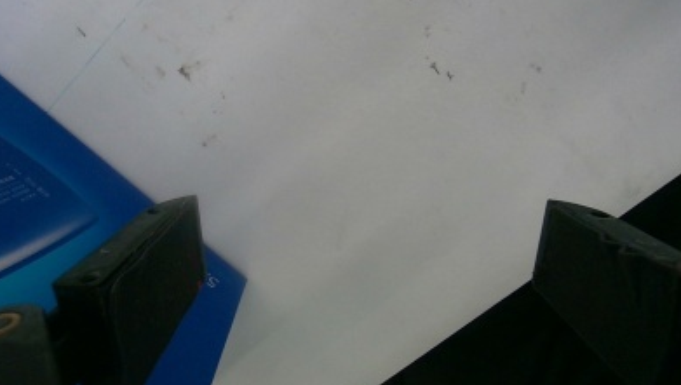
Guess how far the surface at 138,51 is from the lens. 8.2 inches.
Guess how far the surface at 126,23 is from the lens. 8.0 inches.
Guess how far the surface at 256,21 is from the lens. 8.1 inches.
Guess how far the surface at 549,161 is from the lens. 9.6 inches.
Guess how far the surface at 354,319 is from the lens. 11.0 inches.
Guess how far the surface at 277,216 is from the lens. 9.8 inches.
How far off is the surface at 138,51 from the surface at 126,23? That's roughly 0.6 inches.
The surface at 579,121 closer than 5 inches to the lens? Answer yes or no. no
